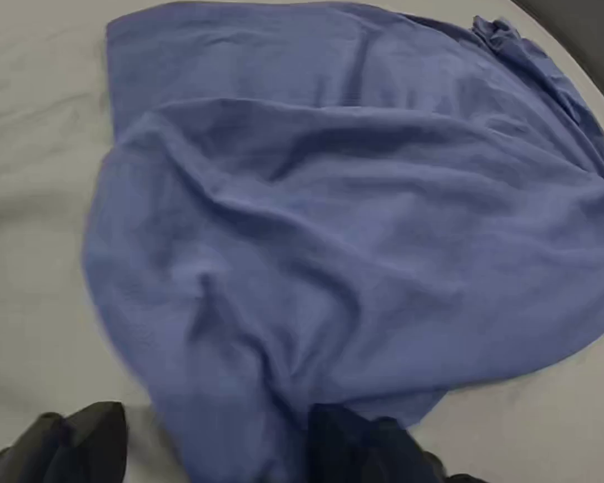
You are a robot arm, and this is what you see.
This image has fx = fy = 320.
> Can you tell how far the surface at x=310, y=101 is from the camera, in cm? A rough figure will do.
23
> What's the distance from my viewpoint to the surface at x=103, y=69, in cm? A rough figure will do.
18
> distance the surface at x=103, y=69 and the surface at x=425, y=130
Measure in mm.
240
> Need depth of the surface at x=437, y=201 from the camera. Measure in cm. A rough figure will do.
21
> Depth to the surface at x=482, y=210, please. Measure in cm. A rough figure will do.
21
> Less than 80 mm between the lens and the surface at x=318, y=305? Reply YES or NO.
NO
